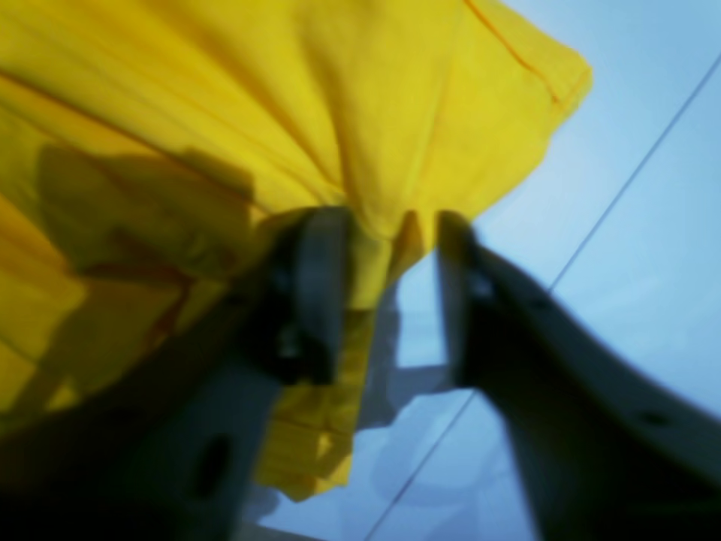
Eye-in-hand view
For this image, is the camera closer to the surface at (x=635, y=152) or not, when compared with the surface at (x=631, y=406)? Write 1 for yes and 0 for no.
0
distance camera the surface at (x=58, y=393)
13.2 cm
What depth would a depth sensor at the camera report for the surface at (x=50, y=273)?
12.7 cm
